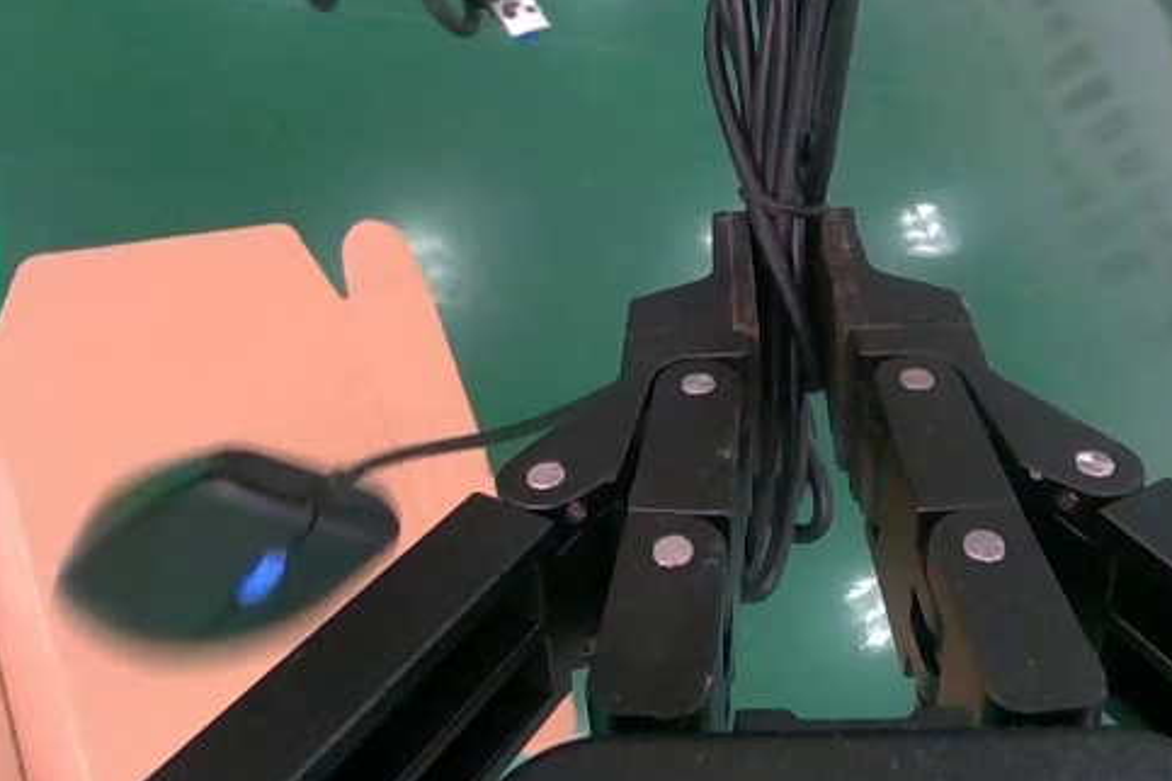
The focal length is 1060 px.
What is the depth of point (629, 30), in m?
1.026
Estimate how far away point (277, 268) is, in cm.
57.7
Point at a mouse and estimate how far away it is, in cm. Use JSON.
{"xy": [231, 534], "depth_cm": 50.4}
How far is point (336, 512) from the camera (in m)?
0.541
